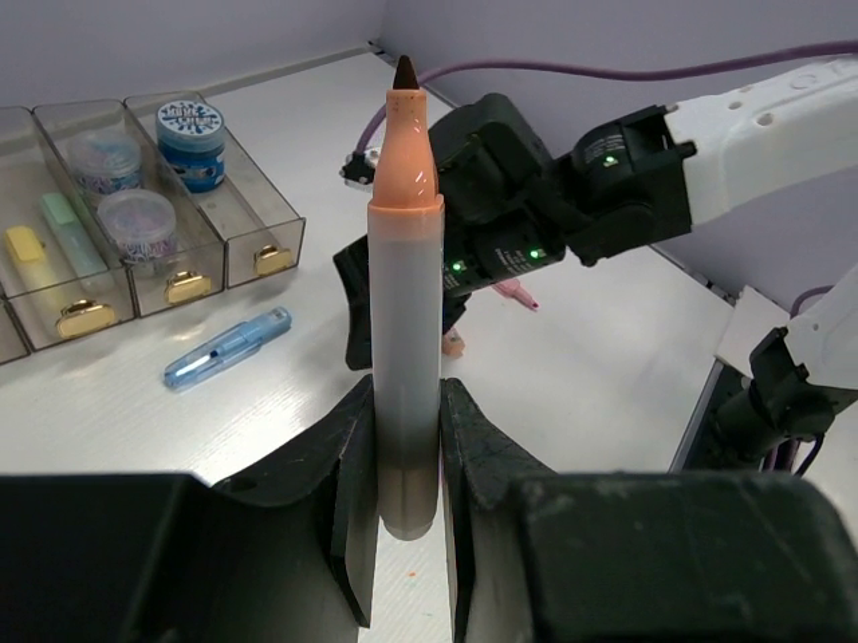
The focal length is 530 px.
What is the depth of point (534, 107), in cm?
81.7
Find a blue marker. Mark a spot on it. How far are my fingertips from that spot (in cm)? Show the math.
Where the fingertips would meet: at (412, 386), depth ≈ 14.9 cm
Blue marker: at (246, 338), depth ≈ 45.5 cm
Forward = object depth - fingertip depth = 45.5 - 14.9 = 30.6 cm
Right of the fingertips ≈ -15.7 cm
Down from the fingertips ≈ -0.8 cm
Straight-line distance = √(forward² + right² + down²) = √(30.6² + (-15.7)² + (-0.8)²) = 34.4 cm
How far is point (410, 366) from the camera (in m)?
0.108
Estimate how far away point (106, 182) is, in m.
0.480
